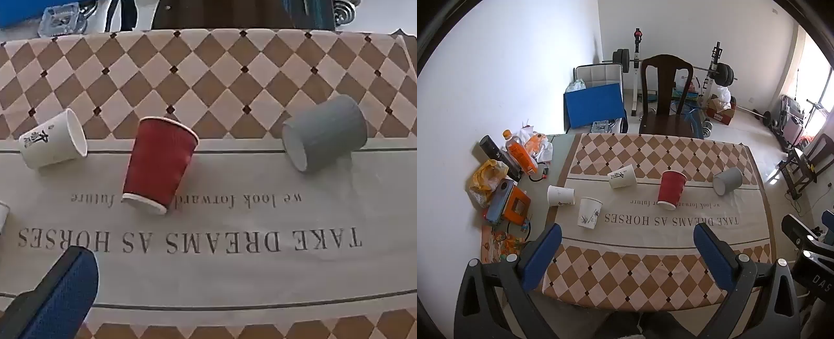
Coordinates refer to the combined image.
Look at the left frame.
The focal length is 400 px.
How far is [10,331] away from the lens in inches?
3.03

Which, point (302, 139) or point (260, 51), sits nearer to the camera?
point (302, 139)

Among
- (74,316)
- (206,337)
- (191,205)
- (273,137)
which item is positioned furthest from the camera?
(273,137)

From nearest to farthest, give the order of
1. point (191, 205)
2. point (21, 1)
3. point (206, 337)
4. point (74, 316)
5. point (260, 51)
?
point (74, 316), point (206, 337), point (191, 205), point (260, 51), point (21, 1)

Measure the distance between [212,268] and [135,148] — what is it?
0.185 meters

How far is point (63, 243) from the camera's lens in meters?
0.531

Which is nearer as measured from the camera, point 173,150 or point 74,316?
point 74,316

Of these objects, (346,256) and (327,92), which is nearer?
(346,256)

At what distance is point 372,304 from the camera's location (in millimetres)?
477

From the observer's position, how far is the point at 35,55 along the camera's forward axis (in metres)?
0.694

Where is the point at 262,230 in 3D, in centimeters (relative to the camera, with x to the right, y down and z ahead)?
(7.1, 8.3, 53.4)

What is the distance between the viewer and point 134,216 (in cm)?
54.8

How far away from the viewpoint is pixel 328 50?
26.89 inches

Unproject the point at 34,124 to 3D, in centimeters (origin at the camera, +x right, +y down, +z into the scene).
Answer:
(-29.3, -7.0, 62.4)

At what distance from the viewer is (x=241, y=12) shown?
121.8 centimetres

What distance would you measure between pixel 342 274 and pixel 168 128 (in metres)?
0.299

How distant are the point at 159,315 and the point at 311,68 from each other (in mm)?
473

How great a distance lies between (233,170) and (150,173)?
132 mm

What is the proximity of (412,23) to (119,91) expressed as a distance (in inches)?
67.55

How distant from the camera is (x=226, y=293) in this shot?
0.497m

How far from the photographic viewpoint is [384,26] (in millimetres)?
1713

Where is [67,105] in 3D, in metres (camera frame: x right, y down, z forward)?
(-0.240, -0.102, 0.637)

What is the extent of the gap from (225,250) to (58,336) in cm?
44.2
